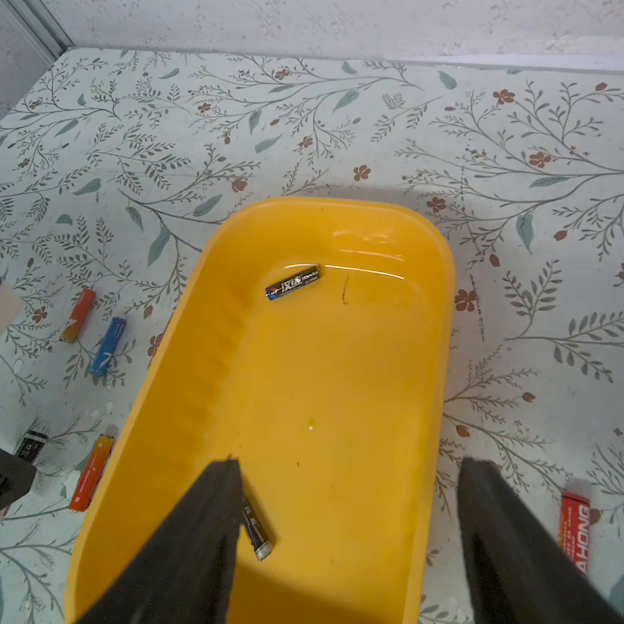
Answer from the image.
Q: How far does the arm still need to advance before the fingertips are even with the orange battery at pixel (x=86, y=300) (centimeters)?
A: 23.7
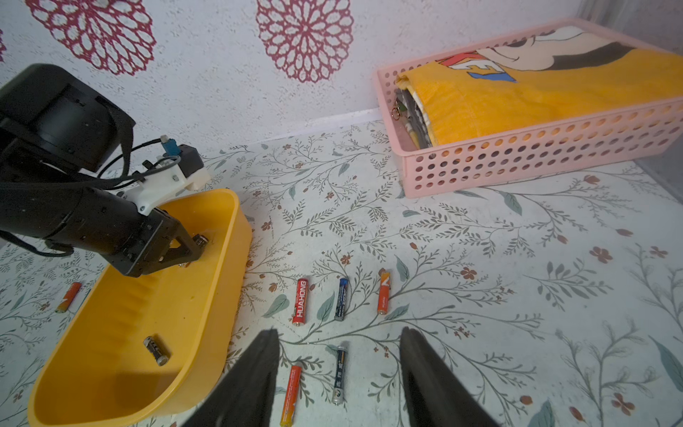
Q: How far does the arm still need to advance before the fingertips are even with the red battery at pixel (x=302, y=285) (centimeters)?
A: 15.0
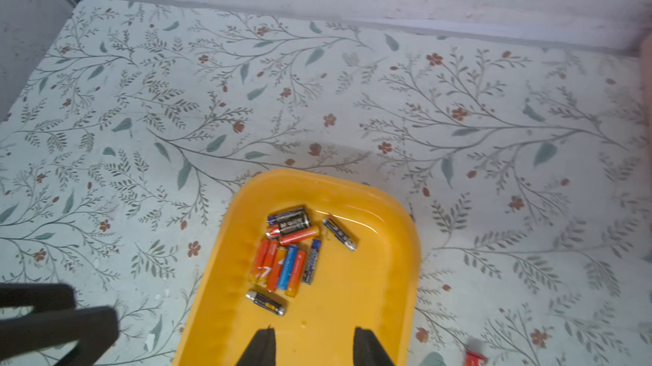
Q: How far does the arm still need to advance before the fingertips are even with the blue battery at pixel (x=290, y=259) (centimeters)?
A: 14.4
